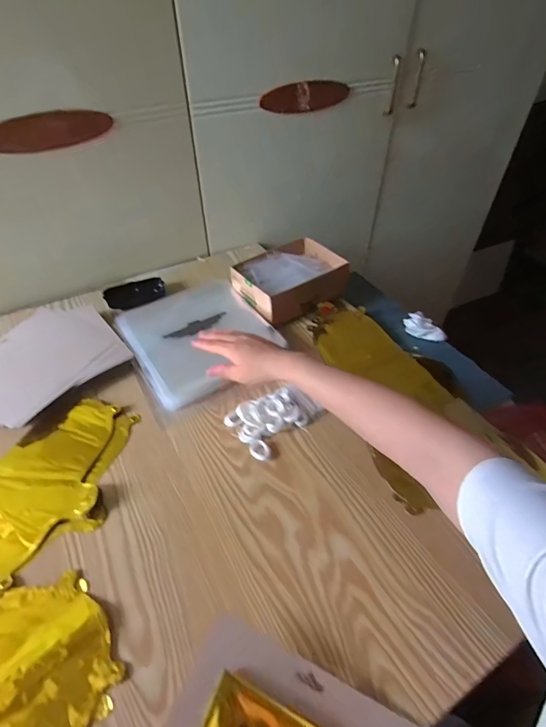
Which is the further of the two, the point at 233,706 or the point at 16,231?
the point at 16,231

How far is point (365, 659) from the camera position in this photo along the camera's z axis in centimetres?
36.8

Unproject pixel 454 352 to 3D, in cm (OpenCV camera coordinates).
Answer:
(33.4, -2.0, 71.1)

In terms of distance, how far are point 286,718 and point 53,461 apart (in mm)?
387

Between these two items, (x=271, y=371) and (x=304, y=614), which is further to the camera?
(x=271, y=371)

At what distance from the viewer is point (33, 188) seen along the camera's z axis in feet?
2.036

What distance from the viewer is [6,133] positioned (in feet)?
1.874

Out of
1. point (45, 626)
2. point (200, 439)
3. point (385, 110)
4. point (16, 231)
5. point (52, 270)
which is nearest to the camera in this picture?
point (45, 626)

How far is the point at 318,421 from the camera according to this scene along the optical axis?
1.827ft

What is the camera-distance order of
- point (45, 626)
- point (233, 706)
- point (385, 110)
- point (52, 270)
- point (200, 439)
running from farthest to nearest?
point (385, 110) > point (52, 270) > point (200, 439) > point (45, 626) > point (233, 706)

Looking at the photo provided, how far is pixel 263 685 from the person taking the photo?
329 mm

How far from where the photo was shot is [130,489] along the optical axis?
48.5 cm

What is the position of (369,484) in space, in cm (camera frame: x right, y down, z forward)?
(12.3, 15.4, 49.2)

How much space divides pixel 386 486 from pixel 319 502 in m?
0.088

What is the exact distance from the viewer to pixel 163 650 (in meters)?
0.371

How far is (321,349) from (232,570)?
0.363m

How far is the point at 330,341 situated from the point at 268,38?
974mm

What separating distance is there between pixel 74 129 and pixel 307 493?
650mm

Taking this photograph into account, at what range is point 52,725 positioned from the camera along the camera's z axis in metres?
0.333

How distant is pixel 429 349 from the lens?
27.97 inches

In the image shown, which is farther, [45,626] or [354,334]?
[354,334]

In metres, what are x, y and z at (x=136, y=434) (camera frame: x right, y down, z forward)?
(-0.191, 0.099, 0.541)

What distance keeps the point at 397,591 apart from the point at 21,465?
1.573 feet
